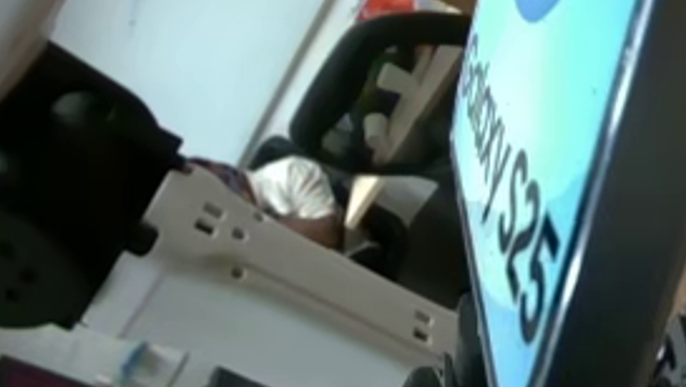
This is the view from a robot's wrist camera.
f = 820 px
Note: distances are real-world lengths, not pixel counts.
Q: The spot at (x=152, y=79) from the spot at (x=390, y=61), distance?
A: 0.824 m
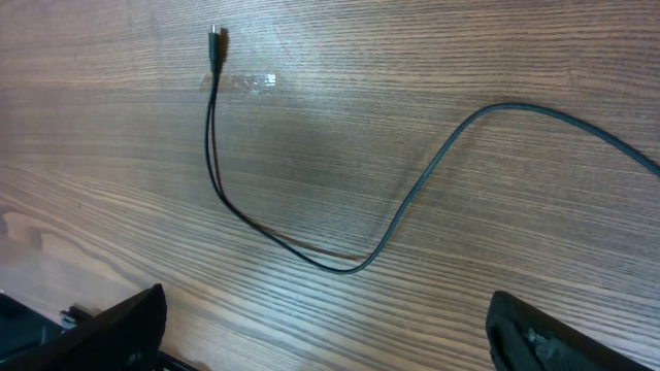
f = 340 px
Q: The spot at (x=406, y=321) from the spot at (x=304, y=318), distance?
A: 0.104 m
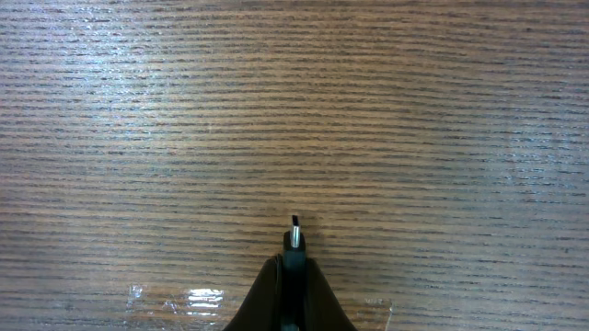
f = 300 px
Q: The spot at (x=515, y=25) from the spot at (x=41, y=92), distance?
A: 0.139 m
